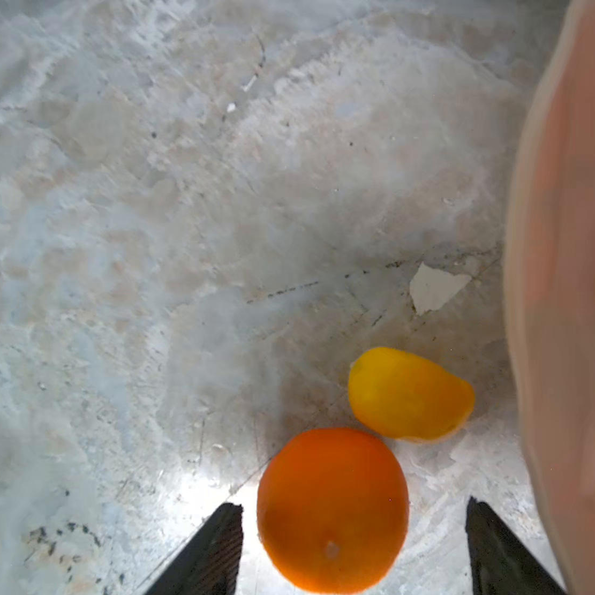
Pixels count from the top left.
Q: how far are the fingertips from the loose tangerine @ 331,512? Around 0.005 m, I'd say.
